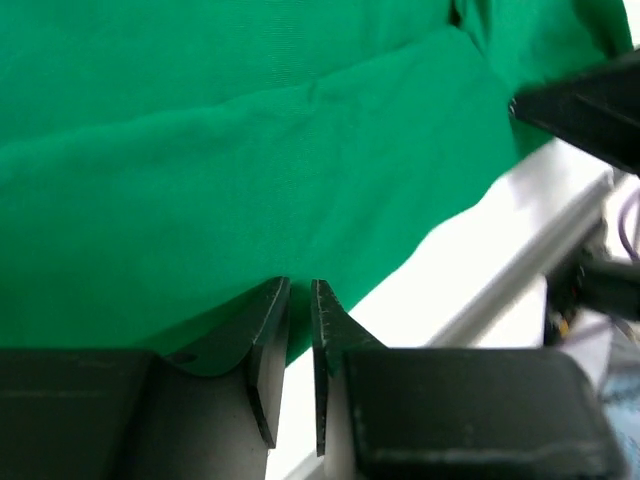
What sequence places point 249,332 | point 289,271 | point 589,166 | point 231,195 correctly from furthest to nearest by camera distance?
point 589,166 > point 289,271 > point 231,195 > point 249,332

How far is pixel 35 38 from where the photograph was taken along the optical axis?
8.9cm

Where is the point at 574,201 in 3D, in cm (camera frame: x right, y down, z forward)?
(26.0, -4.2, 38.6)

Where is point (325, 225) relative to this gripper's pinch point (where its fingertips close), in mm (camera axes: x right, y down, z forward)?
(11, -24, 9)

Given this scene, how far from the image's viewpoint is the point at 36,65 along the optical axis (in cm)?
9.1

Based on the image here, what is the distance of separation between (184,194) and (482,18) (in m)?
0.195

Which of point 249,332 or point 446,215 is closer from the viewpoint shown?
point 249,332

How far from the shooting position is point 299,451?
0.571ft

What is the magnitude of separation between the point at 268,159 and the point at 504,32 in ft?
0.604

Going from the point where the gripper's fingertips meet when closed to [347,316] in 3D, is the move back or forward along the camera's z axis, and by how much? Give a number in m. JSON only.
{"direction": "back", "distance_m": 0.047}

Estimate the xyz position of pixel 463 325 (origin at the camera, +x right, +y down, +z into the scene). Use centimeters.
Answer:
(10.3, 5.6, 26.6)

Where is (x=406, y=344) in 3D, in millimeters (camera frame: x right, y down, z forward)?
(53, 57, 220)

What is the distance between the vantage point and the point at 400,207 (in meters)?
0.191

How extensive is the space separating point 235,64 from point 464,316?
0.710 feet

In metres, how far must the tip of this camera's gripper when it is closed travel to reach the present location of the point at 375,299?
0.058

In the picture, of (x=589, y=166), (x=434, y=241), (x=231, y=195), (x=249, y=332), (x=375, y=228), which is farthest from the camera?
(x=589, y=166)

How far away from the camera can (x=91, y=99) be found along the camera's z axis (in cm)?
10.0

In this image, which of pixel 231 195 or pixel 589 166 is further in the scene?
pixel 589 166

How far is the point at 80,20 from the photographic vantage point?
0.308 ft

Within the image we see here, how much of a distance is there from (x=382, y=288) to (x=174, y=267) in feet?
0.352

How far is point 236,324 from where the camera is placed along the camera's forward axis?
3.81 inches

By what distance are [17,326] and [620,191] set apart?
63.8cm

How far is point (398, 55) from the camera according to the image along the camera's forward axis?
0.177m

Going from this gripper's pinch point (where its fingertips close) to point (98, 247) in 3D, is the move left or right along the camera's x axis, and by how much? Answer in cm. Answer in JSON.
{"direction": "left", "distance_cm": 5.4}

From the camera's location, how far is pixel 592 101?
23.2 centimetres

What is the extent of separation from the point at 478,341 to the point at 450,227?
0.109 meters

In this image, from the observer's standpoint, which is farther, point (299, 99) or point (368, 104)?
point (368, 104)
